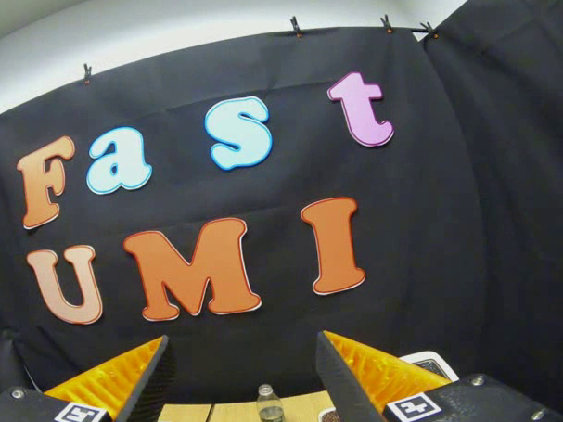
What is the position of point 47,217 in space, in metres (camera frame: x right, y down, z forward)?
(-0.749, 0.027, 0.744)

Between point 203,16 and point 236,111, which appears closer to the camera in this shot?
point 236,111

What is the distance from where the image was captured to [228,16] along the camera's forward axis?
0.974 metres

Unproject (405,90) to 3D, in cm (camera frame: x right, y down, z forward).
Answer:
(42.8, -44.5, 85.6)

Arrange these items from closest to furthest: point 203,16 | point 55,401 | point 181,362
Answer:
1. point 55,401
2. point 181,362
3. point 203,16

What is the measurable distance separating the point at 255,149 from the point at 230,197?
16.0 cm

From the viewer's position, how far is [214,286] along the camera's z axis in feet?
2.476

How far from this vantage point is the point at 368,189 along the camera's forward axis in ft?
2.687

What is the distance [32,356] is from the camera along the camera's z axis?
692 millimetres

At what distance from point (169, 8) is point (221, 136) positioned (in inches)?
33.43

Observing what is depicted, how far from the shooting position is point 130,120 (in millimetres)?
783

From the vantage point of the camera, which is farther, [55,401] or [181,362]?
[181,362]

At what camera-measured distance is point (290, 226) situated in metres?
0.785

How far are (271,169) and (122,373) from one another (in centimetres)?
72.1

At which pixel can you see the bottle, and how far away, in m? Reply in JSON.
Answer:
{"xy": [271, 408], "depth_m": 0.515}

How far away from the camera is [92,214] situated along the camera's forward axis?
0.761 m

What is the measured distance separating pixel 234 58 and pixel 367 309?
95.3cm

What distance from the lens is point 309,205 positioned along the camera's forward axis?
78.5 cm
